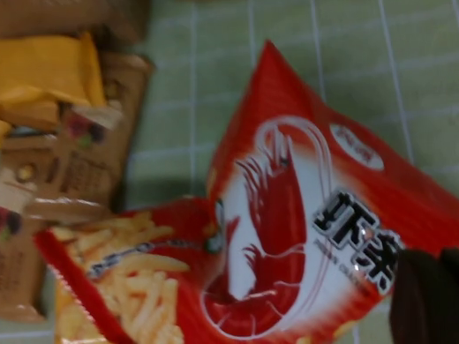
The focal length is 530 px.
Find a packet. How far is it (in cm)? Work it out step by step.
Location: (8, 266)
Opposite edges: (3, 318), (12, 138)
Size in the image = √((12 - 3)² + (318 - 138)²) = 180 px
Physical size ≈ 13.9 cm
Distance = focal length × physical size / size in the image = 530 × 13.9 / 180 = 40.9 cm
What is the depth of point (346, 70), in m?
0.39
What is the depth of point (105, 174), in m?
0.38
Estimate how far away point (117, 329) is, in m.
0.28
